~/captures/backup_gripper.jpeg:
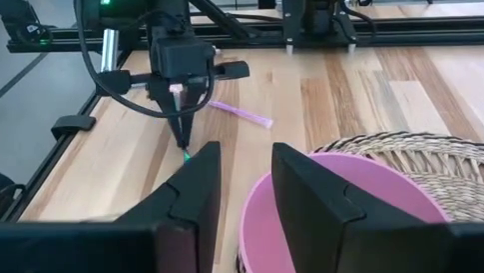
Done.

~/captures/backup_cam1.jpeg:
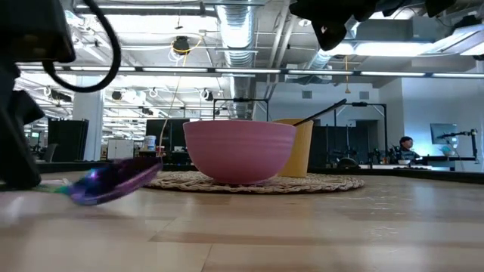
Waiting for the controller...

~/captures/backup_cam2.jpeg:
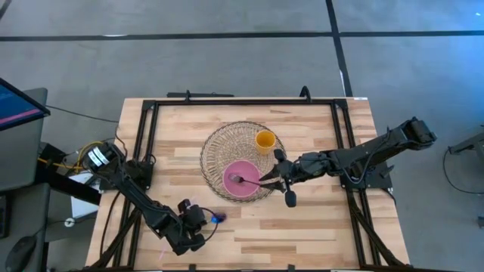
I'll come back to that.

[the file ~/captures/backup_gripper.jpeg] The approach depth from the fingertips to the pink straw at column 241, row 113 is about 33.3 centimeters.
